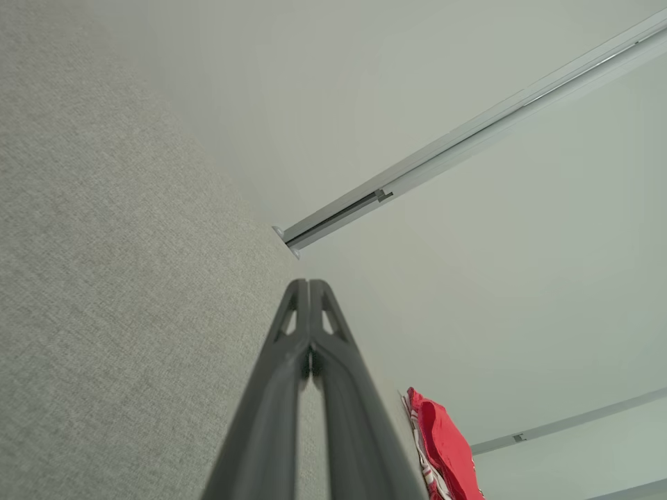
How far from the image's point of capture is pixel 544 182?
2.507ft

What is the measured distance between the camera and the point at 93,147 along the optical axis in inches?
8.97

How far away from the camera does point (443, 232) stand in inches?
32.50

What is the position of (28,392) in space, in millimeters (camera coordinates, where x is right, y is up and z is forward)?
(-128, -60, 130)

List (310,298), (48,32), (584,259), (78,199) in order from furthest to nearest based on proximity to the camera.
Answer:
(584,259), (48,32), (78,199), (310,298)

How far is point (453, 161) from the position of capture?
745mm

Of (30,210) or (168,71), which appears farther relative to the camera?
(168,71)

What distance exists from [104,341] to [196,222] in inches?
5.60

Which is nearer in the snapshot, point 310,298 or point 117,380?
point 310,298

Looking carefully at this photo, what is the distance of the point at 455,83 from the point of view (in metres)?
0.67

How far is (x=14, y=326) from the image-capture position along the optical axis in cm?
13.7

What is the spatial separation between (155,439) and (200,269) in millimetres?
128

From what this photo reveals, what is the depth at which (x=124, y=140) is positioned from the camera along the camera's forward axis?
0.26m

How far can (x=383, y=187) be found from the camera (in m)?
0.78

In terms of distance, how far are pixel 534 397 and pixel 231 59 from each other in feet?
4.19

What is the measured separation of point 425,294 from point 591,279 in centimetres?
41.9

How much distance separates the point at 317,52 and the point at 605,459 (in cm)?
142.8

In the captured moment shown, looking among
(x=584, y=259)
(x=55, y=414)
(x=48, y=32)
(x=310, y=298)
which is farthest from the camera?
(x=584, y=259)

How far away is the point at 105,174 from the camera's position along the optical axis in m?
0.23

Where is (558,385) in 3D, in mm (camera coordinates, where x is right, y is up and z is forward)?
(713, -427, 1071)

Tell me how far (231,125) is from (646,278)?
42.53 inches

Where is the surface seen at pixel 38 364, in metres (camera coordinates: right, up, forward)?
(-0.130, -0.050, 0.138)

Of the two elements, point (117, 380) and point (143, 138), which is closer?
point (117, 380)
